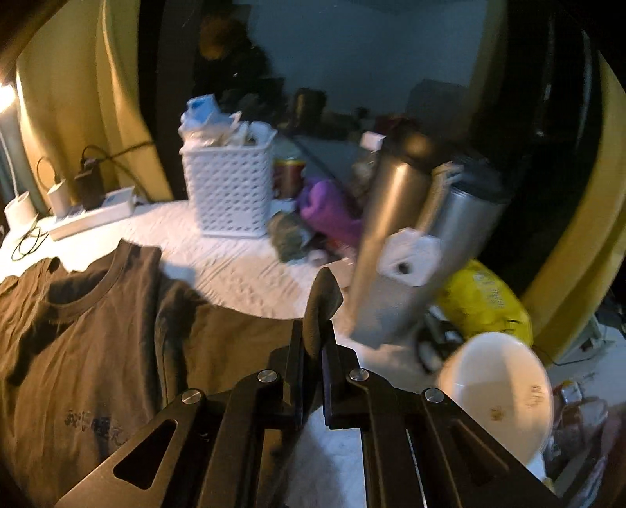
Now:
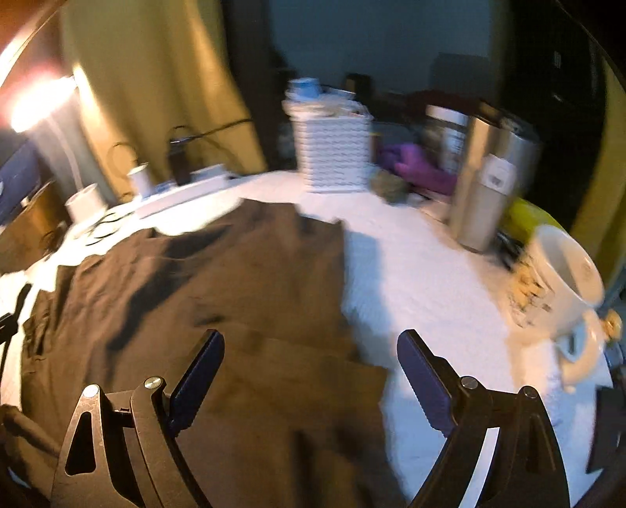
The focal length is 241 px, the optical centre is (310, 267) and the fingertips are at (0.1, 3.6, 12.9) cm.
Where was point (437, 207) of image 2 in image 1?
[339, 269]
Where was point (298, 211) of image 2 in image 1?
[162, 266]
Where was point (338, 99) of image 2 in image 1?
[232, 124]
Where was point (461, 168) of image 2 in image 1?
[362, 236]
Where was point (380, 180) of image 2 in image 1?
[274, 228]
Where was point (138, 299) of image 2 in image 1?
[27, 340]
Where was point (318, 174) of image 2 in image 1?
[205, 215]
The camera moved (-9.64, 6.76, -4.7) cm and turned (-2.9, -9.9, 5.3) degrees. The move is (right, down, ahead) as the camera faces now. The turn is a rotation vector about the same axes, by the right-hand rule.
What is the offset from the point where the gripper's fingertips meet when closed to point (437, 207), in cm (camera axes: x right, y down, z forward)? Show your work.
In image 1: (339, 269)
Lens distortion: too large to triangulate
Depth ≈ 28.9 cm
Right of the camera ≈ 17.3 cm
Down from the camera ≈ -8.2 cm
From the fingertips = (right, down, depth) − fingertips = (17.3, -8.2, 28.9) − (0.1, 3.6, 12.9) = (17.2, -11.8, 16.0) cm
If I closed now, would that point be between the fingertips? no
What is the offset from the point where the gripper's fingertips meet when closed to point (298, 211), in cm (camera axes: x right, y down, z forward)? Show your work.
In image 1: (162, 266)
Lens distortion: too large to triangulate
Depth ≈ 29.1 cm
Right of the camera = (x − centre x) × depth ÷ focal length = (298 − 310) × 29.1 ÷ 241 = -1.4 cm
Down from the camera = (y − centre y) × depth ÷ focal length = (211 − 267) × 29.1 ÷ 241 = -6.8 cm
From the fingertips = (right, down, depth) − fingertips = (-1.4, -6.8, 29.1) − (0.1, 3.6, 12.9) = (-1.5, -10.4, 16.2) cm
If I closed now, would that point be between the fingertips? no
